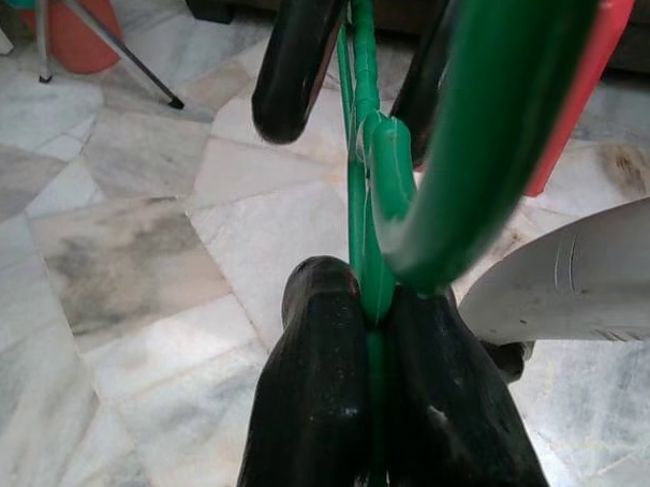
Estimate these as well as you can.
1. how much further back is point (231, 178) compared to point (638, 477)
approximately 348 millimetres
2. farther from camera: point (15, 472) or point (226, 202)?
point (226, 202)
3. the depth at point (574, 394)?
approximately 783 millimetres
4. Depth reading at point (277, 206)?
approximately 1017 millimetres
